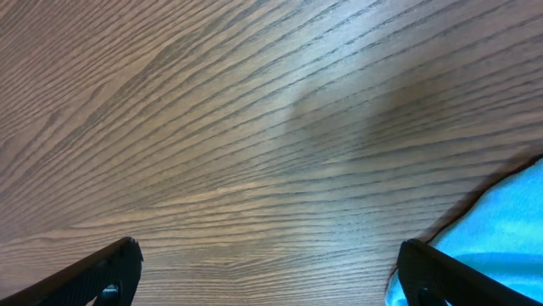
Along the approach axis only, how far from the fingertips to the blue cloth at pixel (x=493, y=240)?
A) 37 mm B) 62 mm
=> B) 62 mm
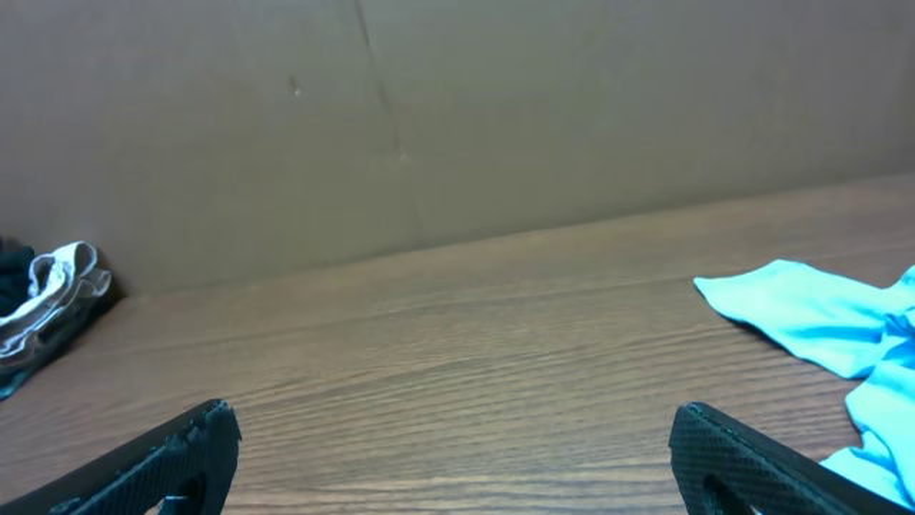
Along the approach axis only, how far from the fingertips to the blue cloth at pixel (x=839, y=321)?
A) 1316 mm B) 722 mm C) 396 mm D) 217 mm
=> D) 217 mm
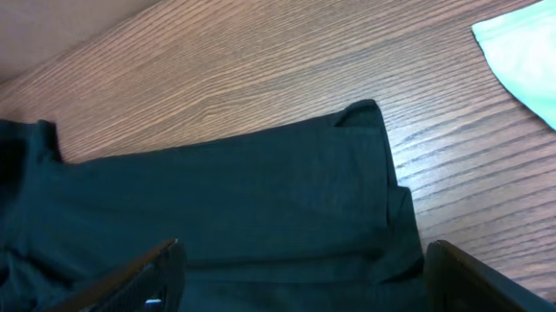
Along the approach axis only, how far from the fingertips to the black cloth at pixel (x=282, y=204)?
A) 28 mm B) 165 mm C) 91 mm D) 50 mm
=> B) 165 mm
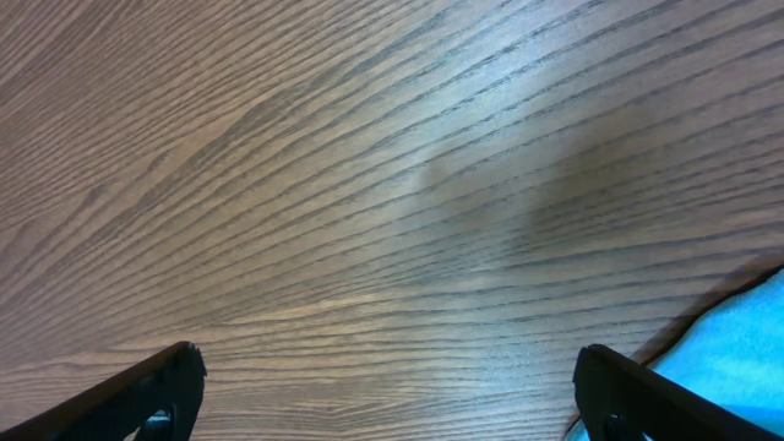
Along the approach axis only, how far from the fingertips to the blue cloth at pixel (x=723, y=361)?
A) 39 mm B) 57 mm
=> B) 57 mm
